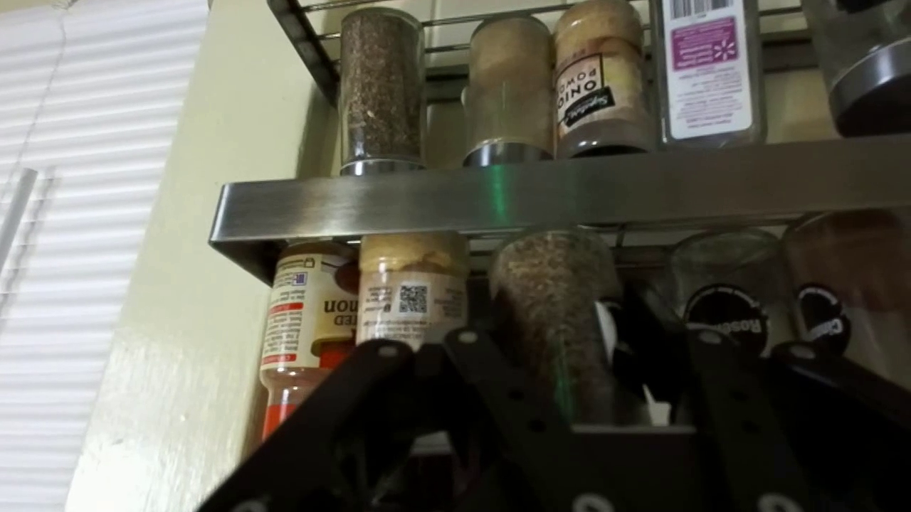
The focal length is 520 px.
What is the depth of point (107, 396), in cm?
24.8
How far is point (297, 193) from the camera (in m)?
0.191
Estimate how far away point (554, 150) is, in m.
0.243
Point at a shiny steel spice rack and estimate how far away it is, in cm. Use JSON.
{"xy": [788, 54], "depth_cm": 27.4}
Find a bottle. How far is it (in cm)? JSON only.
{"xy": [707, 48], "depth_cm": 21.7}
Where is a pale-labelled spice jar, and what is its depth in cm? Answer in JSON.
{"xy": [413, 262], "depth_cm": 18.6}
